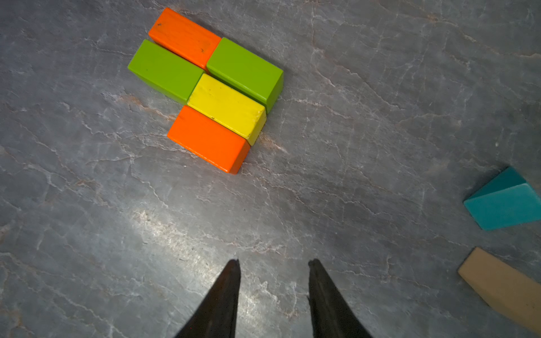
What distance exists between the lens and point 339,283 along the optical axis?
16.8 cm

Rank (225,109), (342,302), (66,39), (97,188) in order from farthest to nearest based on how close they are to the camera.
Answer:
(66,39)
(97,188)
(225,109)
(342,302)

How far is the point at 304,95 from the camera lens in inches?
7.48

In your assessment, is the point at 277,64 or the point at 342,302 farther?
the point at 277,64

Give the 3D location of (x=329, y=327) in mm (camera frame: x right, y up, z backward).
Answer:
(19, -51, -63)

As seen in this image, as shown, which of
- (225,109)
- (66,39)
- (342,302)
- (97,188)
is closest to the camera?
(342,302)

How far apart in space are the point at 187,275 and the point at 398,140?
0.754 feet

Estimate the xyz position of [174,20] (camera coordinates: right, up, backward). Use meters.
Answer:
(-0.086, 0.120, -0.168)

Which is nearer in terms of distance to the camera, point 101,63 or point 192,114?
point 192,114

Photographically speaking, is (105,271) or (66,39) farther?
(66,39)

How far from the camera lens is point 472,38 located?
0.196 metres

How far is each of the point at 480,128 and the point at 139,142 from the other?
0.333 meters

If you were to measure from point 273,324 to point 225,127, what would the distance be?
0.163 metres

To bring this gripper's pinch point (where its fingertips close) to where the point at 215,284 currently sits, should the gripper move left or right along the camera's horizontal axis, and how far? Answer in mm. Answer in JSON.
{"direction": "left", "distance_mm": 23}

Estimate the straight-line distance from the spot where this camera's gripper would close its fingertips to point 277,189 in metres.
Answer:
0.088

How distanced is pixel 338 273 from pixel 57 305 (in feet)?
0.823

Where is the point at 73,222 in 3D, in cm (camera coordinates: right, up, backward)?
(-18.5, -5.1, -17.7)

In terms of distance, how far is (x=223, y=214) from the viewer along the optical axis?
17.6 centimetres

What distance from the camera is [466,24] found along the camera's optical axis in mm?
198

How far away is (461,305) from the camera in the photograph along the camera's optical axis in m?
0.165

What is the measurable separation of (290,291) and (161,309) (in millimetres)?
115

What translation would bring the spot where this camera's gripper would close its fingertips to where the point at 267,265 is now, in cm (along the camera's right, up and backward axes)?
(-0.4, -3.4, -7.6)

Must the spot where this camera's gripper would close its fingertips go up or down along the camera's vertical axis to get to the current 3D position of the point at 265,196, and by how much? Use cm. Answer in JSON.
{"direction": "up", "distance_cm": 2.3}

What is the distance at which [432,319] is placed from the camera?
0.164m

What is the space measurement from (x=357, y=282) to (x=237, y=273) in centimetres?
13.2

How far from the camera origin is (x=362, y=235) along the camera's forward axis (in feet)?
0.568

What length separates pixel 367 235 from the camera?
0.173 metres
